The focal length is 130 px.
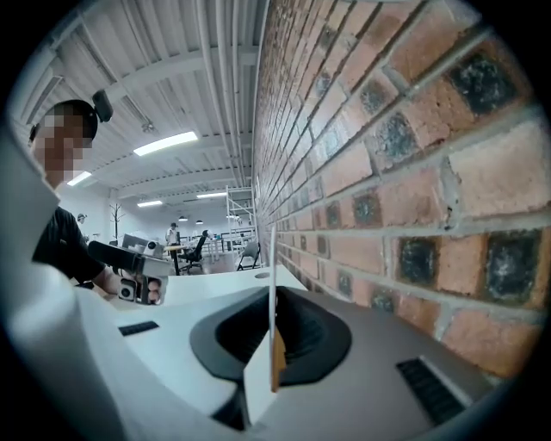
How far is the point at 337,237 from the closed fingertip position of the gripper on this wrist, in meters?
0.160

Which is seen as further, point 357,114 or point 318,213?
point 318,213

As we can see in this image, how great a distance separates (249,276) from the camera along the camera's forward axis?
0.443 meters

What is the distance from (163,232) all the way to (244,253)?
4.712 meters

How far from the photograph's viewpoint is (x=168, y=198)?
412.0 centimetres

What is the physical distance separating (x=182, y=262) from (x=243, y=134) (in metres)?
3.965

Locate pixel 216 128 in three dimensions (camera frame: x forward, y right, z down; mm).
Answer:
(2219, -1170, -1851)

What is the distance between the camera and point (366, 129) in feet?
0.396

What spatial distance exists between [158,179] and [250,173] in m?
3.244

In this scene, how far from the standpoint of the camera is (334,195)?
0.211 meters

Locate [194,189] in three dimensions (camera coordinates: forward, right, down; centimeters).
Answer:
(429.2, -292.8, -111.6)

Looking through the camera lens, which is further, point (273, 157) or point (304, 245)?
point (273, 157)

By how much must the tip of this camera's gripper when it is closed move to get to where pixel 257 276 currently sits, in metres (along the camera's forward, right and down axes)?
(0.322, -0.049, 0.147)

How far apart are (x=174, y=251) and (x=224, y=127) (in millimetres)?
2593

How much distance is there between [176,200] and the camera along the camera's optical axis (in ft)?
13.809

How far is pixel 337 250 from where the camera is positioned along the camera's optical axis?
214 mm

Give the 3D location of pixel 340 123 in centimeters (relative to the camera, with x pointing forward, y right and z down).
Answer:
(16.1, 10.2, -14.8)

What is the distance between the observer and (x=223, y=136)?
1.986 meters

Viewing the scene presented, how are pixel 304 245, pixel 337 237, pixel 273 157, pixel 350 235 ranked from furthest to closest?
pixel 273 157 > pixel 304 245 > pixel 337 237 > pixel 350 235

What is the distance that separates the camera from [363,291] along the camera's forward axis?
0.151 metres

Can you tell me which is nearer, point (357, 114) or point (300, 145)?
point (357, 114)

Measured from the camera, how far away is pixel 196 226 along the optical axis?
174.51 inches

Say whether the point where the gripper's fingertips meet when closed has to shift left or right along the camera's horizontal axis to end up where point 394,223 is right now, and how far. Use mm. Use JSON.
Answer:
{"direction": "right", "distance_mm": 134}

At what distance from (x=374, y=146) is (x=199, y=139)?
327.4 cm

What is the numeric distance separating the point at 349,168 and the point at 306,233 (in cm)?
21.5

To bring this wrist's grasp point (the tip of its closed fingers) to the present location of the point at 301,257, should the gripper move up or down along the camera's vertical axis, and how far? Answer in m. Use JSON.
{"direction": "down", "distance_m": 0.068}

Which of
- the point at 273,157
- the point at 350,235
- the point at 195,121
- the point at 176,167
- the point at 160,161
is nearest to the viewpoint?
the point at 350,235
